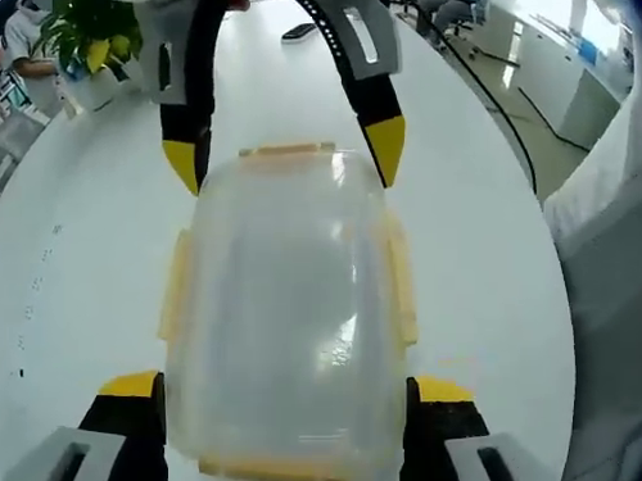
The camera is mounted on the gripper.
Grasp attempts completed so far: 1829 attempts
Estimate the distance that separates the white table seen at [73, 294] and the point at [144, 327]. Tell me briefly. My estimate is 0.121 m.
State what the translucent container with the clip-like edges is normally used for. It is normally used for storing food or other small items with the lid closed.
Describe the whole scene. A translucent container with yellowish-orange clips sits on a white table, with black and yellow gripper fingers around it. A potted plant with green and yellow leaves stands near the far left edge of the table. The background looks like a bright indoor workspace, with people and other furniture partly visible.
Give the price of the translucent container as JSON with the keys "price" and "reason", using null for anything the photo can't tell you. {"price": null, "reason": "The photo does not show what the container cost."}
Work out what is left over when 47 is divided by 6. The remainder is 5, because 6 times 7 is 42.
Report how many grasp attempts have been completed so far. 1829 attempts
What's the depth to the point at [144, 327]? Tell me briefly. 0.181 m, roughly.
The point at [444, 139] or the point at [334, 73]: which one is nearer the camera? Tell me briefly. Going with the point at [444, 139].
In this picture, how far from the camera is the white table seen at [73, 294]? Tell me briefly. That's 0.197 m.
